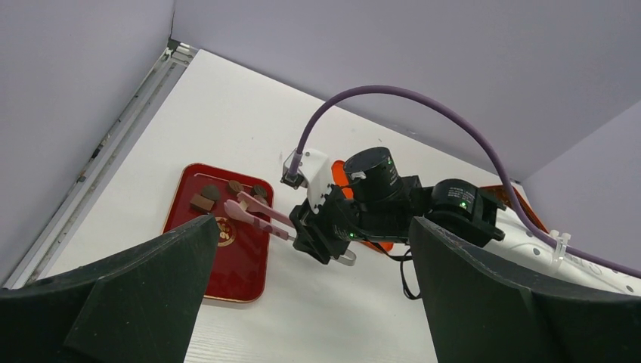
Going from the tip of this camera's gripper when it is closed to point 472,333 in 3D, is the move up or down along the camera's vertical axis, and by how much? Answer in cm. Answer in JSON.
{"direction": "down", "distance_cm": 2.3}

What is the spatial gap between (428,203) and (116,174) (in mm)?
497

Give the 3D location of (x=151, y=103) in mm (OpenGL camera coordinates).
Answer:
(-365, 171, -685)

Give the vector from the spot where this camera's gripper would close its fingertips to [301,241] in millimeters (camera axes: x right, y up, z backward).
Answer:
(-29, -67, -336)

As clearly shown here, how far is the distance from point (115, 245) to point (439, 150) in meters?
0.92

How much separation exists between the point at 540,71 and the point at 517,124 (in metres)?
0.17

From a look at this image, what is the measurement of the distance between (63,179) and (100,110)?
13.5 cm

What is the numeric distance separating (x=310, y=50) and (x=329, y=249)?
0.57 meters

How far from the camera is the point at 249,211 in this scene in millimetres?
575

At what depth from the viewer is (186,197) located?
56.4cm

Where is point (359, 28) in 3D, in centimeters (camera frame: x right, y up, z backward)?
(8.2, 37.2, -77.5)

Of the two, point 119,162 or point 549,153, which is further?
point 549,153

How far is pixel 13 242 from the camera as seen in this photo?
431 mm

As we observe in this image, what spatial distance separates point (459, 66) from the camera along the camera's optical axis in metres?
0.84

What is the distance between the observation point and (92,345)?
7.0 centimetres

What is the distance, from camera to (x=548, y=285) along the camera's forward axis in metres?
0.07

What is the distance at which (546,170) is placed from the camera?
3.539 feet

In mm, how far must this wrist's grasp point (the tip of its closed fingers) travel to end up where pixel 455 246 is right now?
65

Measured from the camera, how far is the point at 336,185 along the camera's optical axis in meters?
0.45

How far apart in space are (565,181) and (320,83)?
0.81m

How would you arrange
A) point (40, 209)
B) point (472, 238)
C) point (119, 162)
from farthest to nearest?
1. point (119, 162)
2. point (40, 209)
3. point (472, 238)

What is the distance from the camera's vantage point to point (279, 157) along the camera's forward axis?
0.71m

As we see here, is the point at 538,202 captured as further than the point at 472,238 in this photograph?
Yes

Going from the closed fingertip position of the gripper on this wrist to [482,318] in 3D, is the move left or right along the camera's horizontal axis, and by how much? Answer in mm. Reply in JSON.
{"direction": "right", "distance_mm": 44}

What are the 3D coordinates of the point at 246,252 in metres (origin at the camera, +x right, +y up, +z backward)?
(-0.132, -0.114, -0.553)

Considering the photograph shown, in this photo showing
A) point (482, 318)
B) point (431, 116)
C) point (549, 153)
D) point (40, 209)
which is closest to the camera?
point (482, 318)

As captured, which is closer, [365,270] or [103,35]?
[103,35]
